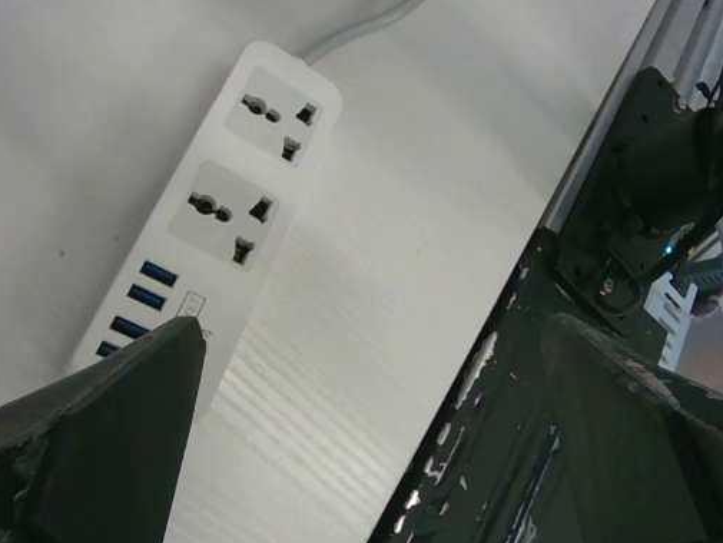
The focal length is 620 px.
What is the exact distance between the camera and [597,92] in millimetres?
410

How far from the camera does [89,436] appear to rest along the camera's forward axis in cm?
9.2

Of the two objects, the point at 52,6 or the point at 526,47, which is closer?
the point at 52,6

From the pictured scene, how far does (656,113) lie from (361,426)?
12.00 inches

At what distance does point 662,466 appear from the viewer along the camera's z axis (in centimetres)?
8.7

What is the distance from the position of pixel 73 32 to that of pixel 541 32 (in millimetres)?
281

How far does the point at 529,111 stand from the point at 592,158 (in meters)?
0.054

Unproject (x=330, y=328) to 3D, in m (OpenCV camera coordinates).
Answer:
(-0.014, 0.026, 0.282)

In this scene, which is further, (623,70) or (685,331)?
(623,70)

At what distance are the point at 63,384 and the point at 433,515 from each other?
22.1 cm

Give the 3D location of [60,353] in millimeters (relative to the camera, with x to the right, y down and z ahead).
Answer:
(-110, 30, 230)

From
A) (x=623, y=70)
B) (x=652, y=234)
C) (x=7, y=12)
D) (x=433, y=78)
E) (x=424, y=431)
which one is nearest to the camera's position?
(x=7, y=12)

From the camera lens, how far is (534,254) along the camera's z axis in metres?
0.350

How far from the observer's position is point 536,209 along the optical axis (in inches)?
14.11

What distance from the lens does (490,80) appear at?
363mm

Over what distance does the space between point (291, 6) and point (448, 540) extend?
26.9 centimetres

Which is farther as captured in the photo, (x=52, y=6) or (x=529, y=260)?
(x=529, y=260)

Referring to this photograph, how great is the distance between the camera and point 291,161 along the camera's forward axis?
10.07 inches

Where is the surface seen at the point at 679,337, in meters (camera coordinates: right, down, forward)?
(0.205, 0.043, 0.393)

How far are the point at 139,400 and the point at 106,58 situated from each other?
198mm

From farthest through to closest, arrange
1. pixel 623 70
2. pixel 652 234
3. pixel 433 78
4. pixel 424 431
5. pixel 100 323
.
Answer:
pixel 623 70 > pixel 652 234 > pixel 433 78 > pixel 424 431 > pixel 100 323

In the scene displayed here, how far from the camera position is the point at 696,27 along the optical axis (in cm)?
49.5

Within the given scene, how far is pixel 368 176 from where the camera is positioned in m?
0.308
